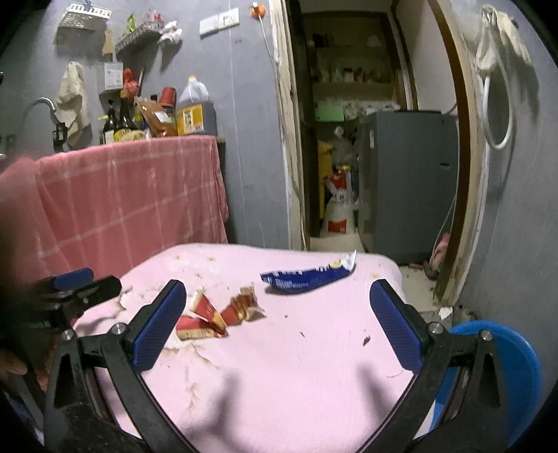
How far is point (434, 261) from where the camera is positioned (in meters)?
0.90

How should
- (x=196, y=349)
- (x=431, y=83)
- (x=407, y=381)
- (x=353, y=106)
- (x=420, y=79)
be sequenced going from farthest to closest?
(x=353, y=106) > (x=420, y=79) > (x=431, y=83) > (x=196, y=349) > (x=407, y=381)

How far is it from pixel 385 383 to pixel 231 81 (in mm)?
825

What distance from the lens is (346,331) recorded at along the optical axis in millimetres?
188

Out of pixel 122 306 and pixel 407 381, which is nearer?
pixel 407 381

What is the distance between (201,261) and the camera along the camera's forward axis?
35.3cm

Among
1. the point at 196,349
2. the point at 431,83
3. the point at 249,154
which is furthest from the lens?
the point at 431,83

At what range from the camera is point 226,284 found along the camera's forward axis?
0.993 feet

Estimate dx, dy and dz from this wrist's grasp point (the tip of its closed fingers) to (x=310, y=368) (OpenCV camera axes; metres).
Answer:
(0.030, 0.092, 0.023)

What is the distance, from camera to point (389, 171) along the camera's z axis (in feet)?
2.94

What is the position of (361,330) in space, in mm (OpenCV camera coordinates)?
(87, 111, 184)

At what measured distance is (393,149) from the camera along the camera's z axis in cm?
85.7

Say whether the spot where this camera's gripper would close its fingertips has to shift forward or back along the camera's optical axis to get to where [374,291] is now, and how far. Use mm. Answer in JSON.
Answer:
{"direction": "back", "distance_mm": 26}

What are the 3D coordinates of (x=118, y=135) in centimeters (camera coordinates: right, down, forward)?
(-54.4, -29.8, 55.0)

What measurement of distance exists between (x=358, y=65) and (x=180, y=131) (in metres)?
1.72

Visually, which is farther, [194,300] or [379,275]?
[379,275]

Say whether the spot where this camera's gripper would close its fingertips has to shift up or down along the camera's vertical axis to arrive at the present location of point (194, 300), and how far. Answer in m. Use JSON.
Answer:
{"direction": "down", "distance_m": 0.039}

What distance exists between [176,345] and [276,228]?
23.97 inches

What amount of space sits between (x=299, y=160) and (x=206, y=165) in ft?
1.00

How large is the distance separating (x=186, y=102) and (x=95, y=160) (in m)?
0.46

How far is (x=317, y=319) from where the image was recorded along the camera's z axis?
0.703 ft

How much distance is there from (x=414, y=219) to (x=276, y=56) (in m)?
0.97

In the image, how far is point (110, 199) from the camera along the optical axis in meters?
0.30

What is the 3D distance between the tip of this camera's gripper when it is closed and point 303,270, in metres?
0.18

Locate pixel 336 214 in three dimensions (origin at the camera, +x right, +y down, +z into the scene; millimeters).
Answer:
(464, -49, 1565)

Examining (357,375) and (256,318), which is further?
(256,318)

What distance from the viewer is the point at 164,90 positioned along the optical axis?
2.078 feet
